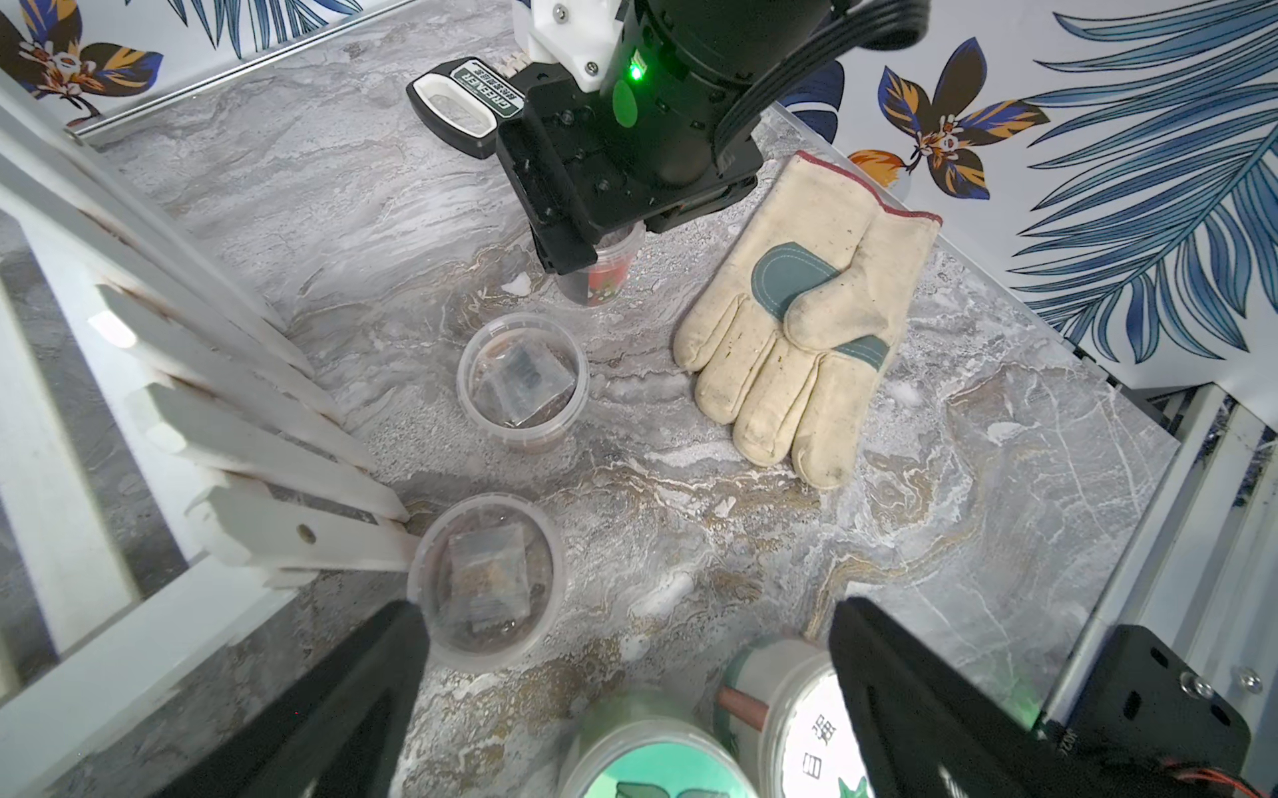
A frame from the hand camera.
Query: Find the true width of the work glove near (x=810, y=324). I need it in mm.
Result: 141 mm
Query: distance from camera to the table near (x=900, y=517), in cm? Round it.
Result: 29 cm
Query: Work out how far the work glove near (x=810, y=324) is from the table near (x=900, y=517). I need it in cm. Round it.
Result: 13 cm
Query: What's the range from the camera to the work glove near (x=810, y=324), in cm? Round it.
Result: 31 cm
